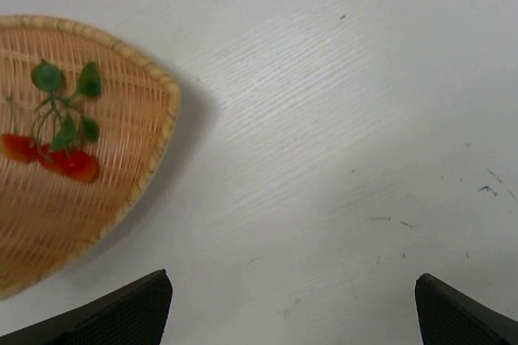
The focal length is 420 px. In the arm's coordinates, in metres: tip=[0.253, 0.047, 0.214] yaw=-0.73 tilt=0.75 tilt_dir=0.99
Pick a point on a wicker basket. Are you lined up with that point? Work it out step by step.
Wicker basket: pixel (36, 219)
Going straight down, the gripper lands at: (337, 221)
Gap right in the image ≈ -0.259 m
Gap up in the image ≈ 0.000 m
Image right, in the arm's axes = (cos(yaw), sin(yaw)) = (cos(-0.73), sin(-0.73)) = (0.745, -0.667)
Image up, in the arm's axes = (-sin(yaw), cos(yaw)) = (0.667, 0.745)
Move = gap right × image right + gap up × image up = -0.259 × (0.745, -0.667) + 0.000 × (0.667, 0.745) = (-0.193, 0.173) m
Target = tip + move = (0.253, 0.047) + (-0.193, 0.173) = (0.060, 0.220) m
Distance to move = √((-0.193)² + 0.173²) = 0.259 m
Lined up (within 0.02 m)? 0.259 ≥ 0.02, so no
